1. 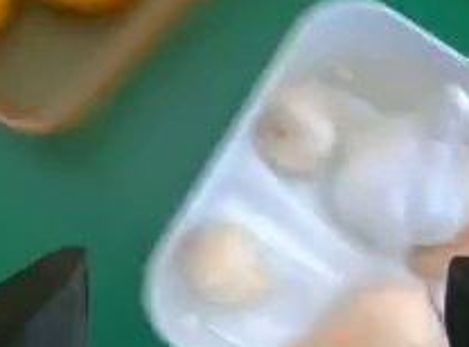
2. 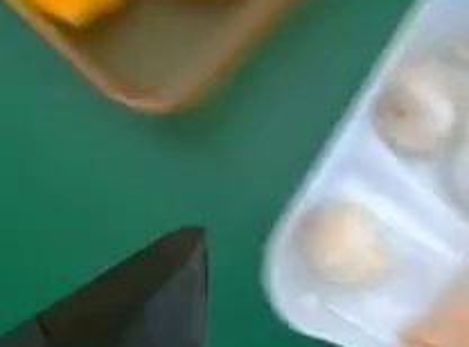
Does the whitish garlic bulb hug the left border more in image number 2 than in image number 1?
no
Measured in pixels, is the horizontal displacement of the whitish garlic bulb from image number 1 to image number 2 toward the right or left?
right
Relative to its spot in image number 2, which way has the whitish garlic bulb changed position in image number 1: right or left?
left
